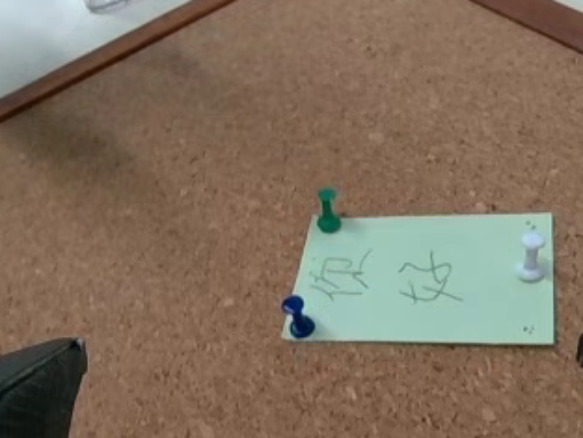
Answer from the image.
Prompt: What's farther from the viewpoint: the blue pin at x=298, y=321 or the surface at x=509, y=15?
Response: the surface at x=509, y=15

Prompt: Find the depth of the white pin at x=531, y=252. Answer in mm.
Response: 208 mm

Prompt: What's the depth to the green note at x=429, y=278? Answer in mm.
Response: 220 mm

Prompt: What's the z-distance of the green pin at x=325, y=205 from the camera? Answer in mm.
Response: 240 mm

Prompt: How far off is the surface at x=472, y=381 from the blue pin at x=298, y=321? Answer in mm.
Response: 52 mm

Prompt: How much distance separates the camera from the surface at x=230, y=129? Answer in mm.
Response: 300 mm

Prompt: What distance separates the green note at x=429, y=278 from the white pin at x=531, y=252? Answer in mm.
Response: 30 mm

